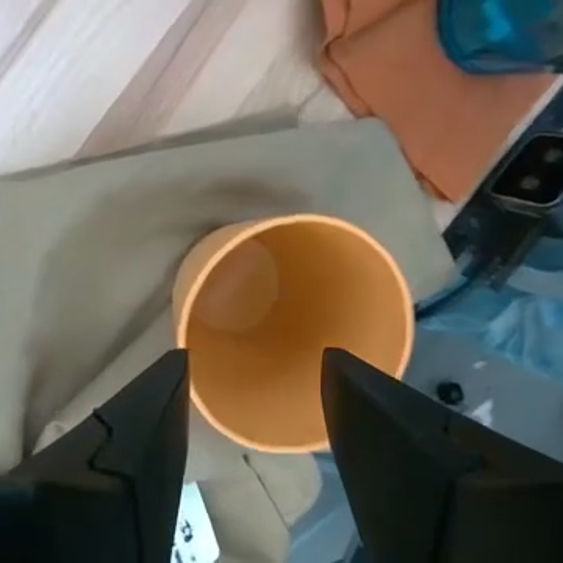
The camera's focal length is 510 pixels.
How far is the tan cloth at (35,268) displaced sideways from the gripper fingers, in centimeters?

That's 8.2 cm left.

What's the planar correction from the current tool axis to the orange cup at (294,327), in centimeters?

Move the gripper 2.6 cm right and 3.9 cm down.

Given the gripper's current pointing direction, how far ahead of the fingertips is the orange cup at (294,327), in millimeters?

Looks like 109 mm.

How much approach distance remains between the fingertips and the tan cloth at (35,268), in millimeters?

97 mm ahead.

